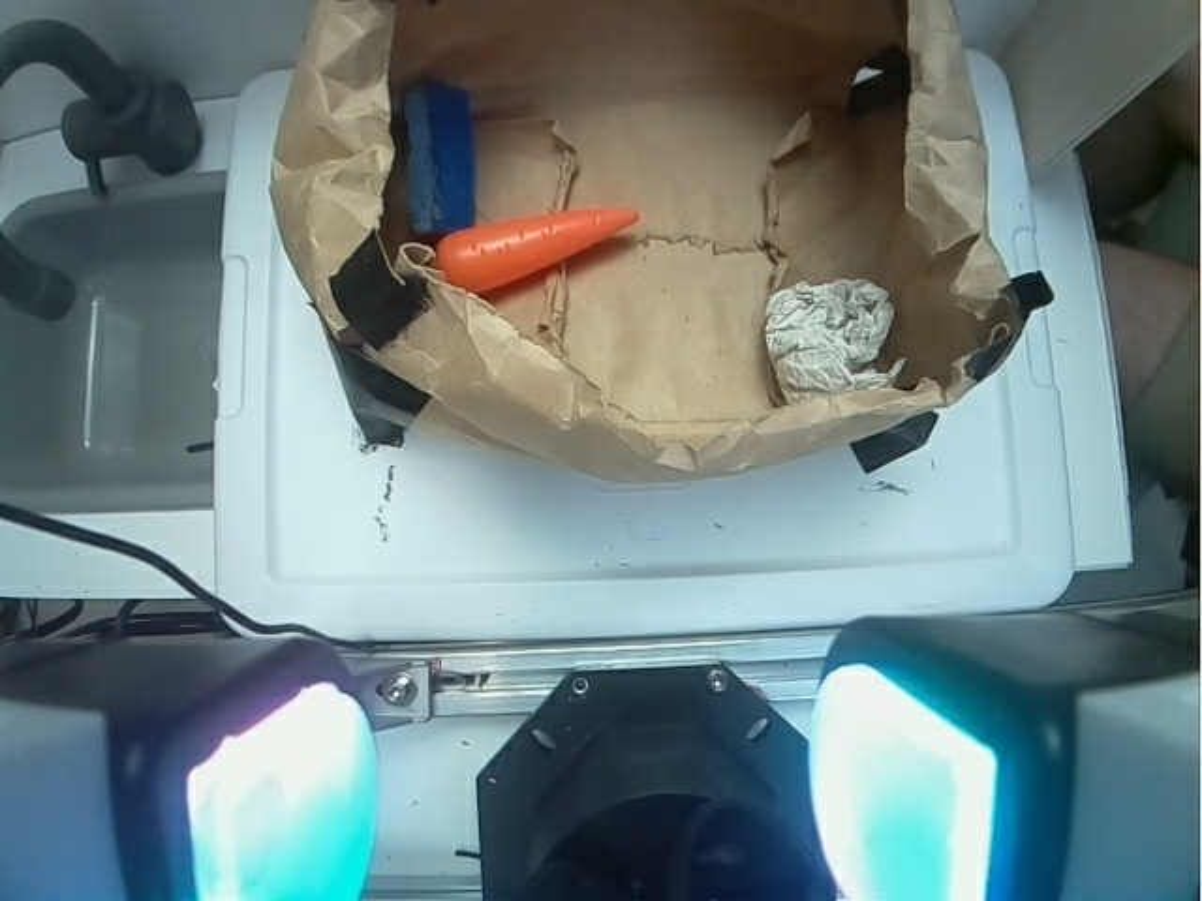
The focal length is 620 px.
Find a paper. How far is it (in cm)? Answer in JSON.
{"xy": [827, 338], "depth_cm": 25.2}
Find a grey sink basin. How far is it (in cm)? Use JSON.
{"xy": [104, 357], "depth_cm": 38.5}
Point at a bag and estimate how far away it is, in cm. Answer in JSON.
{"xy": [566, 402], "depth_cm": 16.9}
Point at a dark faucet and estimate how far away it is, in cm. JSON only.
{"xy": [115, 111], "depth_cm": 29.3}
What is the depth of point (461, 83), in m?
0.294
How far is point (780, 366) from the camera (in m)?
0.266
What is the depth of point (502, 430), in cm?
19.2
